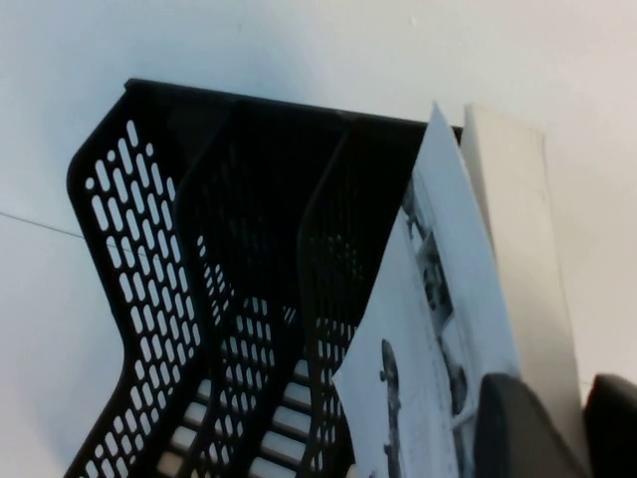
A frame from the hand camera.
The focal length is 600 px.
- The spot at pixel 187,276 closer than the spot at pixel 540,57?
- no
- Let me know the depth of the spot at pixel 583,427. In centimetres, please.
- The camera sees the spot at pixel 583,427 at a depth of 11.5 centimeters.
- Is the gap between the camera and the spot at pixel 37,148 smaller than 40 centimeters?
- no
